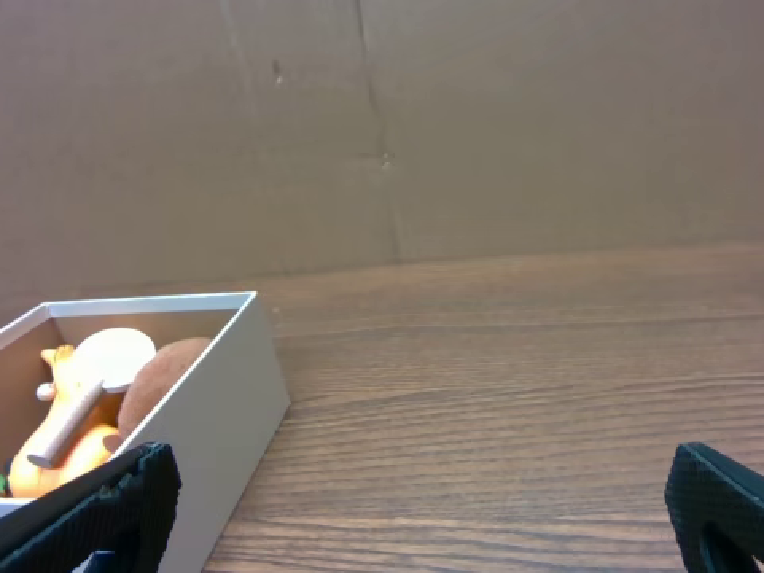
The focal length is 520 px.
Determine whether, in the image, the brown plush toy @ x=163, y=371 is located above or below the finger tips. Above
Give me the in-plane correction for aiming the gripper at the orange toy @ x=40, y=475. Left 0.225 metres and down 0.159 metres
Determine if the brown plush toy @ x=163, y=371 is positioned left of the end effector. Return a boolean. True
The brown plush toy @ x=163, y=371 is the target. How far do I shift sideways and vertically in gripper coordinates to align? Left 0.157 metres and down 0.109 metres
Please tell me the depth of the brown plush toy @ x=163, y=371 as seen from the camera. 0.317 metres
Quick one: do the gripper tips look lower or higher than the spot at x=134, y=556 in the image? Higher
